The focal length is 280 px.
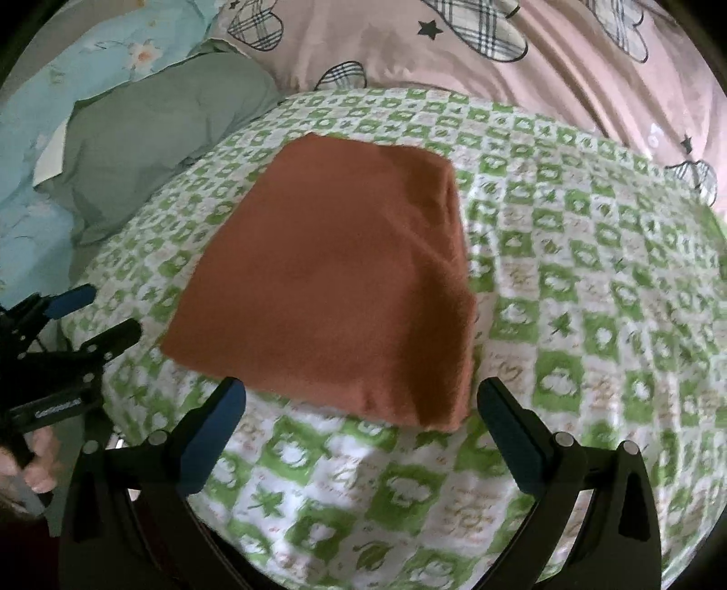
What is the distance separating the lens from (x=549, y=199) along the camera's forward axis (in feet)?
0.892

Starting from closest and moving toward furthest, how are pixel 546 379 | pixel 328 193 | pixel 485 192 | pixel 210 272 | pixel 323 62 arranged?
pixel 546 379 → pixel 210 272 → pixel 328 193 → pixel 485 192 → pixel 323 62

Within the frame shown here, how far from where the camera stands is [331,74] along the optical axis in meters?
0.456

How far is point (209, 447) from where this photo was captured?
0.242 ft

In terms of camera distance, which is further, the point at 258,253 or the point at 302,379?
the point at 258,253

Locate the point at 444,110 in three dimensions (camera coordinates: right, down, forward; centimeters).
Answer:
(14.6, -32.9, 39.2)

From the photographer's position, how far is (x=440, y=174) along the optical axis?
246 mm

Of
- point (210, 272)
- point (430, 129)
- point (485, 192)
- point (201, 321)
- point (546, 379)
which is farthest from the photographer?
point (430, 129)

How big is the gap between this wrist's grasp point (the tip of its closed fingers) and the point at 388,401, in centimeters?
4.2

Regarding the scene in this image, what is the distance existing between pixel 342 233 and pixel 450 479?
0.191 m

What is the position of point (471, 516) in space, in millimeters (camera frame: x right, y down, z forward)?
(63, 123, 113)

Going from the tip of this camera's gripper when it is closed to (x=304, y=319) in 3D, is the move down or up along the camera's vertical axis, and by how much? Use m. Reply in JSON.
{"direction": "up", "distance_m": 0.023}

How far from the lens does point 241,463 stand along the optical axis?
0.160 meters

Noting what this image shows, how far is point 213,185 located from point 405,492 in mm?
467

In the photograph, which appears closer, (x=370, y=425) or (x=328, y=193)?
(x=370, y=425)

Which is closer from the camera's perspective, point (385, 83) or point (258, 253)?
point (258, 253)

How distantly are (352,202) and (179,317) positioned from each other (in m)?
0.181

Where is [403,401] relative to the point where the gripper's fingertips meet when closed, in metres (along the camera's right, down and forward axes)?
(0.024, 0.024, 0.029)

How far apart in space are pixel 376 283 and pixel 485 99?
0.473 meters

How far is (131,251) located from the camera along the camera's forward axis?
0.323m

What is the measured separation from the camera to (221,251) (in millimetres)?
230

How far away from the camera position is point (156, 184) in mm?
407

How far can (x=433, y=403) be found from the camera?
0.151 metres

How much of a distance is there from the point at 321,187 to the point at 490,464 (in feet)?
0.903

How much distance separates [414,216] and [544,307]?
0.433 feet

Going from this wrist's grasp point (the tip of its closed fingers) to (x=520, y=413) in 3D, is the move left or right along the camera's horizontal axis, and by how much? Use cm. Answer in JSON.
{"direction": "right", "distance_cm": 5.3}

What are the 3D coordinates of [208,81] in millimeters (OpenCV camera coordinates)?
(-330, -474, 401)
